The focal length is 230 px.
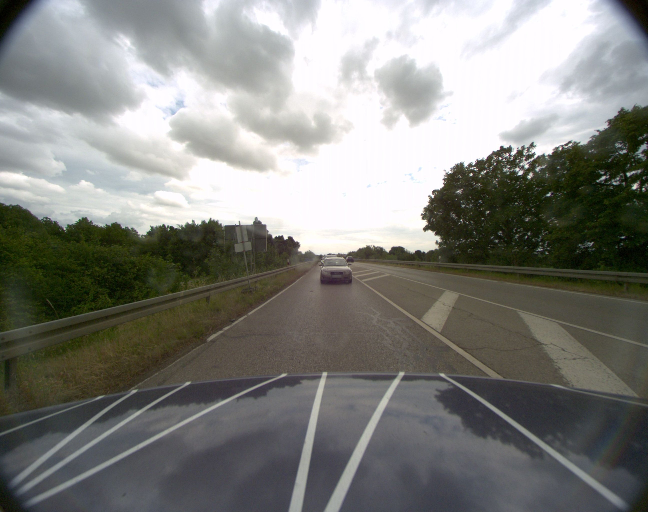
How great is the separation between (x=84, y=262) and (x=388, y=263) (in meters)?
32.3

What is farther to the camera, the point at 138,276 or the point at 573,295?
the point at 138,276

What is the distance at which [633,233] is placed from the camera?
9.71 m

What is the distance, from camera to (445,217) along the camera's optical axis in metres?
18.6

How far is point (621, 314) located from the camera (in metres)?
5.63

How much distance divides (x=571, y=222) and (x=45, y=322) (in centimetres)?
2653

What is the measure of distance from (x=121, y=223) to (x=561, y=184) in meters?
59.2

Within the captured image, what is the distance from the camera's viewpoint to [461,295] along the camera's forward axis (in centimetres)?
853

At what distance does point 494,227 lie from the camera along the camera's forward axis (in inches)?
636

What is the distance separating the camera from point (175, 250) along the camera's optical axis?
32.5 meters

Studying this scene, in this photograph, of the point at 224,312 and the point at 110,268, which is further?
the point at 110,268

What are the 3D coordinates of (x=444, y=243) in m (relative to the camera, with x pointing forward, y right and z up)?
(22.23, 11.69, 1.49)

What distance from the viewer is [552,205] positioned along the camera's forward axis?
55.4 feet

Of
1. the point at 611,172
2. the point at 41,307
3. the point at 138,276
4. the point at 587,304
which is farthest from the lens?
the point at 138,276

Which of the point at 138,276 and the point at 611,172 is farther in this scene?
the point at 138,276

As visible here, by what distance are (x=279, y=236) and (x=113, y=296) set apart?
42.7m

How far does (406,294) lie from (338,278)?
3830 mm

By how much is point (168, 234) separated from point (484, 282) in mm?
47775

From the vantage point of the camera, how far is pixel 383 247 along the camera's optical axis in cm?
6811

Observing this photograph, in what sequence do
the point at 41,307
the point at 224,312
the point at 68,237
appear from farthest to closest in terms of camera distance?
the point at 68,237 > the point at 41,307 > the point at 224,312

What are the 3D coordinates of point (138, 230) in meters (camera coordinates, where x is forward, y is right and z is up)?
(45.24, -37.10, 5.48)

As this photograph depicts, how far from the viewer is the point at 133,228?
44.8 m

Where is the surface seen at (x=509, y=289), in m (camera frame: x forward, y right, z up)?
(9.78, 7.92, -1.32)
